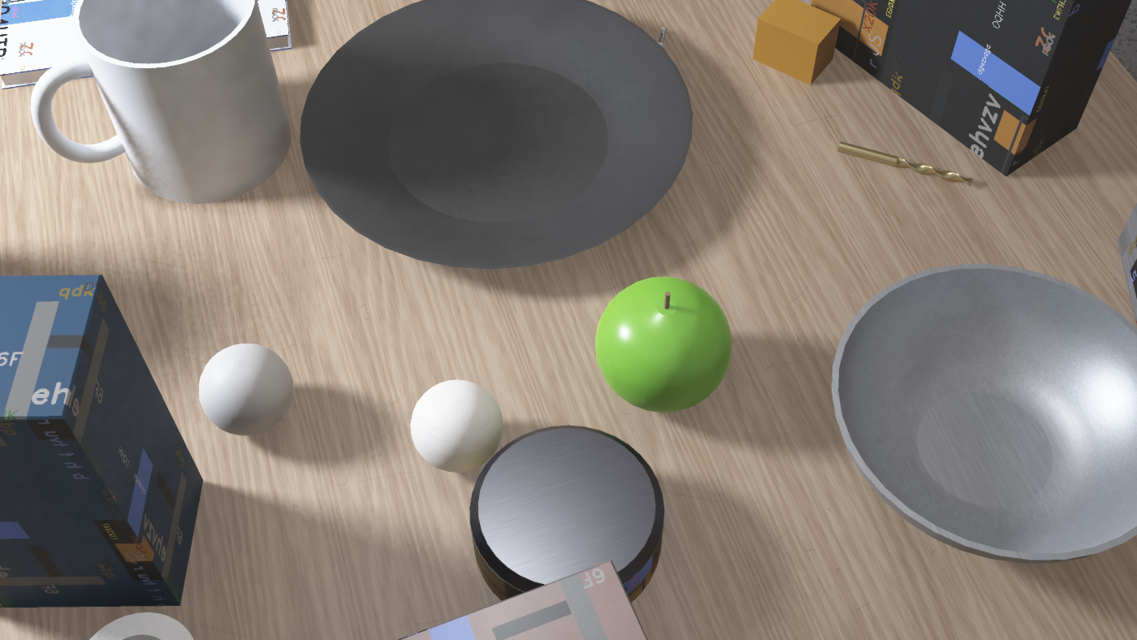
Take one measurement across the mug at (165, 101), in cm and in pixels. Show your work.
Real span: about 12.8 cm
Edge pixels: (31, 101), (283, 101)
Span in pixels = 283 - 31 = 252 px
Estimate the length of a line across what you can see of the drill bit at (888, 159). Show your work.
Real span: about 7.4 cm
Edge pixels: (838, 146), (970, 181)
Span in pixels = sqrt((970 - 838)^2 + (181 - 146)^2) = 137 px
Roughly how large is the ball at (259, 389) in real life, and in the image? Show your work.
Real span: about 4.3 cm
Edge pixels: (199, 389), (293, 389)
Span in pixels = 293 - 199 = 94 px
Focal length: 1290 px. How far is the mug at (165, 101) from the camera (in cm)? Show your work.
Distance = focal length * real span / span in pixels = 1290 * 12.8 / 252 = 65.5 cm
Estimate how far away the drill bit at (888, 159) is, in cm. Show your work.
Distance = focal length * real span / span in pixels = 1290 * 7.4 / 137 = 69.7 cm
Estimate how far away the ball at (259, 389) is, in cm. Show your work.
Distance = focal length * real span / span in pixels = 1290 * 4.3 / 94 = 59.0 cm
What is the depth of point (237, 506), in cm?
60.0
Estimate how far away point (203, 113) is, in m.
0.660
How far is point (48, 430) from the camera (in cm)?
45.0
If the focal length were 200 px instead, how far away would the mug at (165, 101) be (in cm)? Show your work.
Distance = focal length * real span / span in pixels = 200 * 12.8 / 252 = 10.2 cm
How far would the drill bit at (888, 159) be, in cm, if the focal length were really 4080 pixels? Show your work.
Distance = focal length * real span / span in pixels = 4080 * 7.4 / 137 = 220.4 cm
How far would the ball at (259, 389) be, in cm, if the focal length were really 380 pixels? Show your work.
Distance = focal length * real span / span in pixels = 380 * 4.3 / 94 = 17.4 cm
